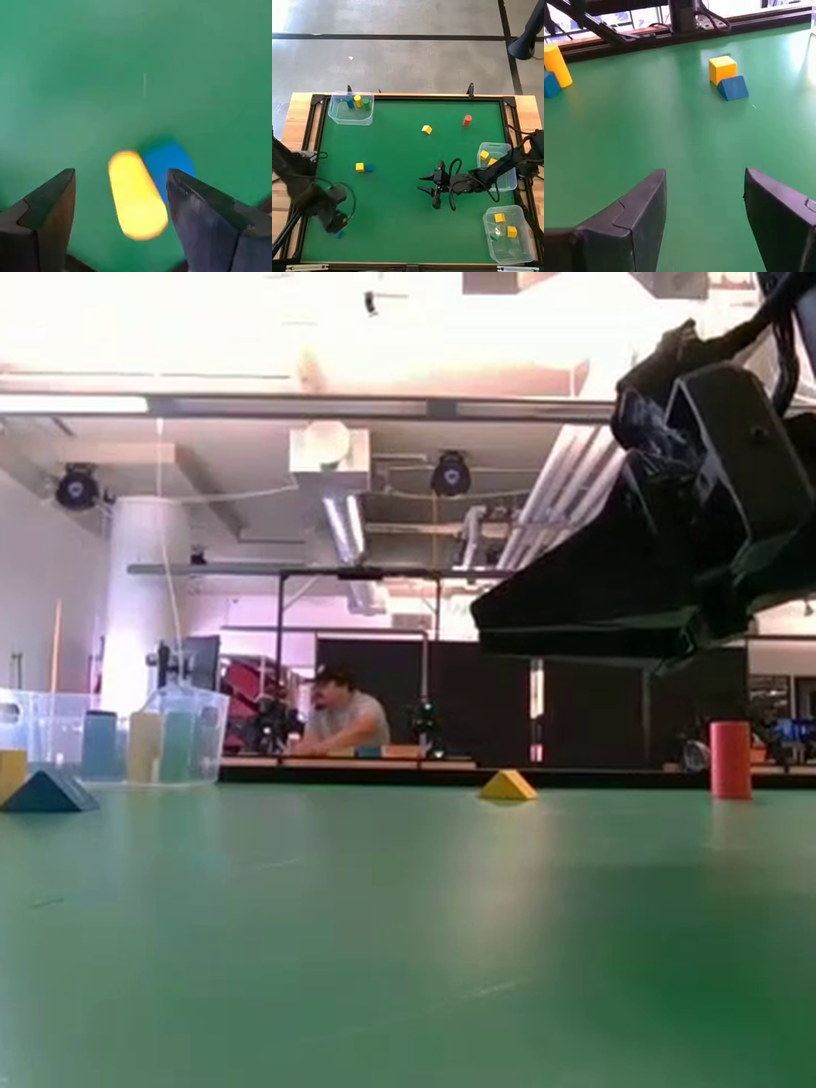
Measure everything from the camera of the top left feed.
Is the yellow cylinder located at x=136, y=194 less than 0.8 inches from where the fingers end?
no
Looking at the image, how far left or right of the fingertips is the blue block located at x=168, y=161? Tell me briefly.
Should be 1.5 inches right.
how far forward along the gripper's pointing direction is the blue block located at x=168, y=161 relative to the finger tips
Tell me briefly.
Around 2.7 inches to go.
